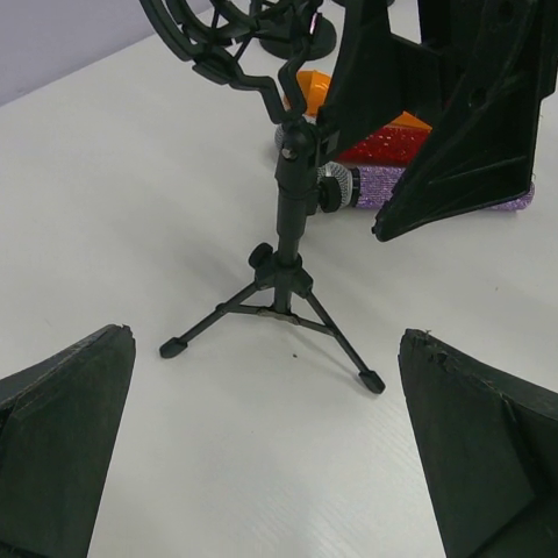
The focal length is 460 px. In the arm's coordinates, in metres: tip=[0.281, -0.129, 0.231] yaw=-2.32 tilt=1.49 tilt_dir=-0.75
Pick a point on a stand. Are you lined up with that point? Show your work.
Stand: at (278, 270)
Where the gripper would land if lowered straight down: (265, 479)
Gap right in the image ≈ 0.009 m
Gap up in the image ≈ 0.124 m
Image right, in the arm's axes = (cos(yaw), sin(yaw)) = (cos(-2.32), sin(-2.32)) = (-0.681, -0.732)
Image up, in the arm's axes = (-sin(yaw), cos(yaw)) = (0.732, -0.681)
Move = gap right * image right + gap up * image up = 0.009 * (-0.681, -0.732) + 0.124 * (0.732, -0.681) = (0.085, -0.091) m
Goal = tip + move = (0.281, -0.129) + (0.085, -0.091) = (0.366, -0.220) m
Length of the move = sqrt(0.085^2 + (-0.091)^2) = 0.125 m
Lined up (within 0.02 m)? 0.125 >= 0.02, so no
